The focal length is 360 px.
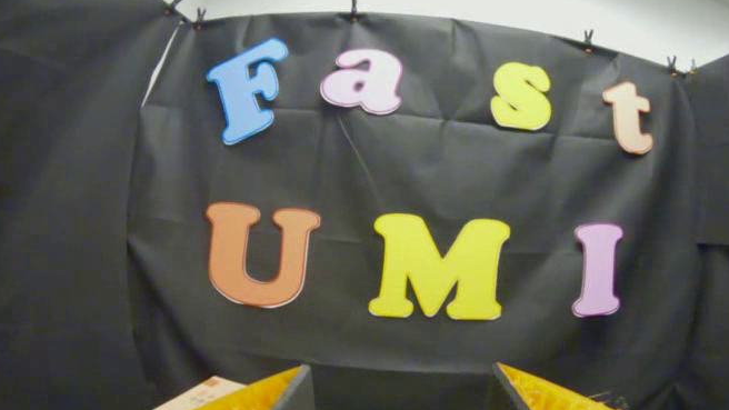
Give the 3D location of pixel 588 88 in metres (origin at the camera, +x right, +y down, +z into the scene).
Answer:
(0.834, -0.526, 1.101)

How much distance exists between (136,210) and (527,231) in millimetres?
1324

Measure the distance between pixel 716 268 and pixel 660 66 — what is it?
996mm

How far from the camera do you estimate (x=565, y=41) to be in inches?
47.70

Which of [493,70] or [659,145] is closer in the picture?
[659,145]

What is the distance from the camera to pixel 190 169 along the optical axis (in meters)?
1.188

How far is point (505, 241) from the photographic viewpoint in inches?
38.53

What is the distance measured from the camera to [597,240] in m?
0.916

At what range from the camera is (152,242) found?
1.065 m

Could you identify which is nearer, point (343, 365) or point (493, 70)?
point (343, 365)

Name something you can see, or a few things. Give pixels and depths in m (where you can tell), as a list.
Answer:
- black cloth wall (26,252)
- pale cardboard box (198,397): 0.733 m

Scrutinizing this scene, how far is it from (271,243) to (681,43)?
2.182 m

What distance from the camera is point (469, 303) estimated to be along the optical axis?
36.96 inches

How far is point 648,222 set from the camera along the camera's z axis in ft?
2.921

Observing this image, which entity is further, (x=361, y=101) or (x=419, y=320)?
(x=361, y=101)

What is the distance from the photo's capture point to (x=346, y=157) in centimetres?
113.8

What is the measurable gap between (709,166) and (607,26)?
94.2 centimetres

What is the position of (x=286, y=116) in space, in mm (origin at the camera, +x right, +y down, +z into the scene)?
(-290, -367, 1242)
